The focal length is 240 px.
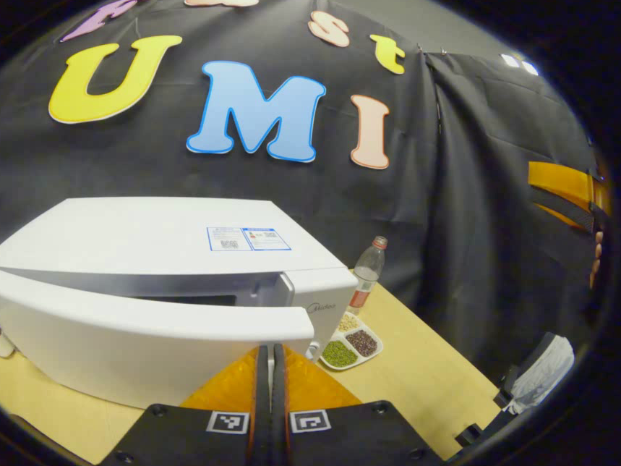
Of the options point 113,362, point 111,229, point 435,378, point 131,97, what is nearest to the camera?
point 113,362

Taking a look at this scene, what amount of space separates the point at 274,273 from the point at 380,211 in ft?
2.30

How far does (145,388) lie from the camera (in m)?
0.12

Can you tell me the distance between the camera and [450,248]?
822 millimetres

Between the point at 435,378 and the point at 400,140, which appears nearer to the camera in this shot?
the point at 435,378

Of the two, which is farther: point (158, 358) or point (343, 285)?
point (343, 285)

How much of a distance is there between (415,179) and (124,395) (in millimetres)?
1051

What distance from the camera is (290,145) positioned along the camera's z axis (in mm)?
616

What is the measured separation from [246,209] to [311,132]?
39.6 cm

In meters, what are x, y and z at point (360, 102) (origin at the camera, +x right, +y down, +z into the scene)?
(0.195, -0.505, 0.667)

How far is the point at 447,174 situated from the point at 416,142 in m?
0.19

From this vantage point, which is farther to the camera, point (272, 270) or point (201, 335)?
point (272, 270)

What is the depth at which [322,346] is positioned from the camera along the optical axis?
279 mm

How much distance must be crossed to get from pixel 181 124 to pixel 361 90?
2.003 feet

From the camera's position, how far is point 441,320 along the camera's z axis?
849mm

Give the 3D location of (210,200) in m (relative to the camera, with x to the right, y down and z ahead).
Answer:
(-0.182, -0.070, 0.392)

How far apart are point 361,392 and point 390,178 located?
77.1cm

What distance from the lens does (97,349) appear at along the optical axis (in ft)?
0.30

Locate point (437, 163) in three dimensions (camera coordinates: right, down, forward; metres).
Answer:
(0.563, -0.335, 0.850)

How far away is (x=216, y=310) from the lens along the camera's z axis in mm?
139

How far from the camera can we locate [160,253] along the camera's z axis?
0.614 feet

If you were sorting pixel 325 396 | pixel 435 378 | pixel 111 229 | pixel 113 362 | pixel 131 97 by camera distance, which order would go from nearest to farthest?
pixel 325 396 < pixel 113 362 < pixel 111 229 < pixel 131 97 < pixel 435 378

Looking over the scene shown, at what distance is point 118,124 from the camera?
340 millimetres
